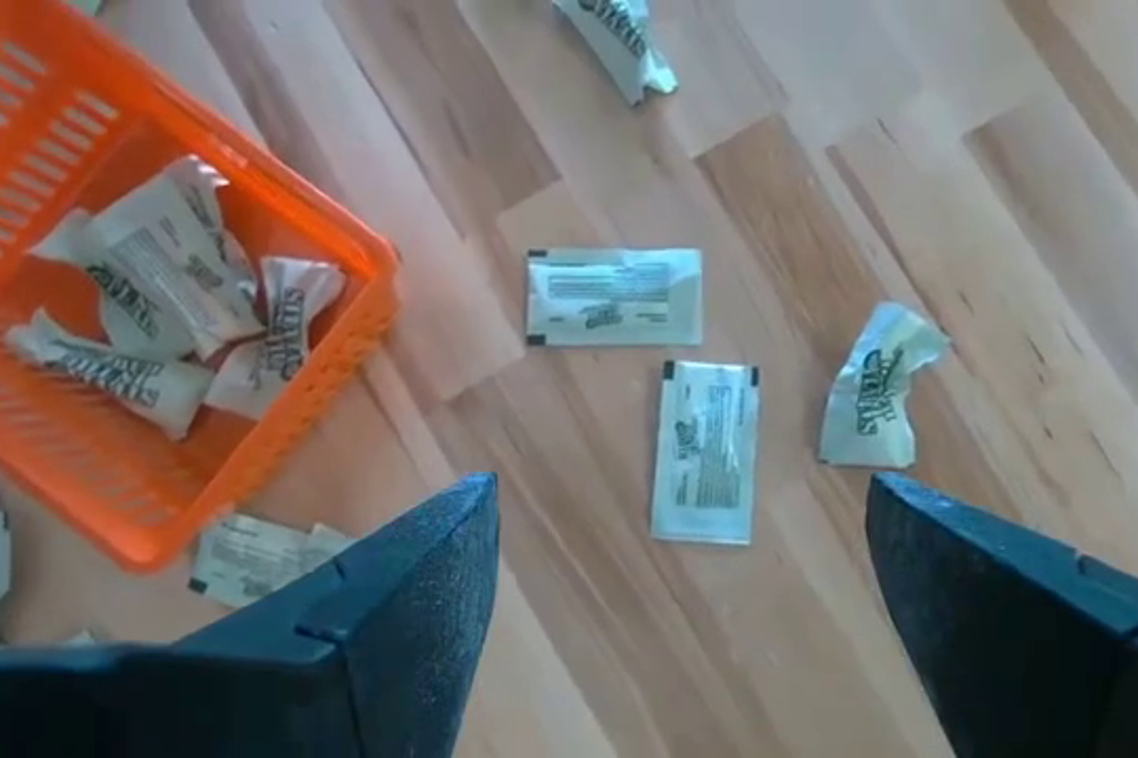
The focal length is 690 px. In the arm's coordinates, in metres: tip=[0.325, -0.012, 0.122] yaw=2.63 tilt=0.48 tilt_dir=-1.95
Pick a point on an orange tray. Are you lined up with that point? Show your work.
Orange tray: at (66, 118)
Where the gripper would land: (683, 478)
Error right in the image ~ -0.212 m
Error up in the image ~ 0.121 m
Image right, in the arm's axes = (cos(yaw), sin(yaw)) = (cos(2.63), sin(2.63)) = (-0.872, 0.490)
Image up, in the arm's axes = (-sin(yaw), cos(yaw)) = (-0.490, -0.872)
Move = error right * image right + error up * image up = -0.212 * (-0.872, 0.490) + 0.121 * (-0.490, -0.872) = (0.126, -0.209) m
New position = tip + move = (0.325, -0.012) + (0.126, -0.209) = (0.451, -0.221) m
Distance to move = sqrt(0.126**2 + (-0.209)**2) = 0.244 m
Lined up (within 0.02 m)? 0.244 >= 0.02, so no
